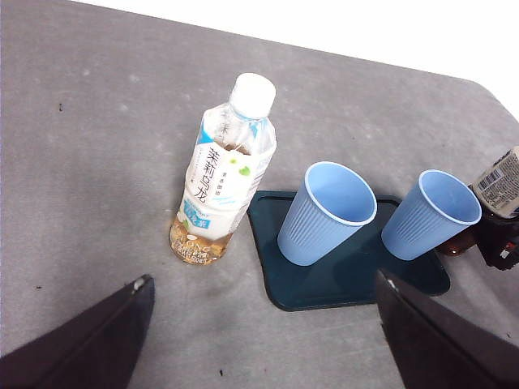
For alignment with the pale tea bottle, is a rightward move of the end effector required? -> Nope
Along the direction of approach, how far does the pale tea bottle lie ahead of the tips in meters? Roughly is fine. -> Approximately 0.17 m
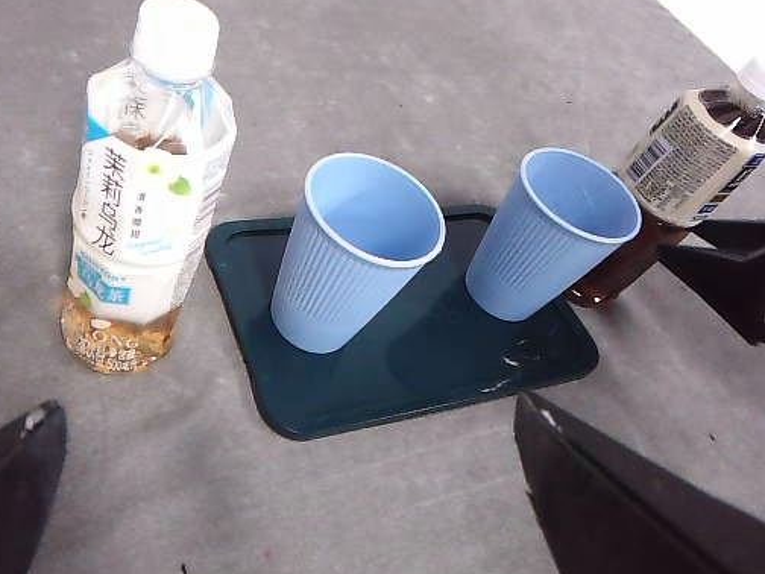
For alignment with the tray at (402, 372), is a rightward move of the end effector required? -> Yep
Along the direction of approach, how far does the tray at (402, 372) lie ahead of the tips in meters? Roughly is fine. -> Approximately 0.28 m
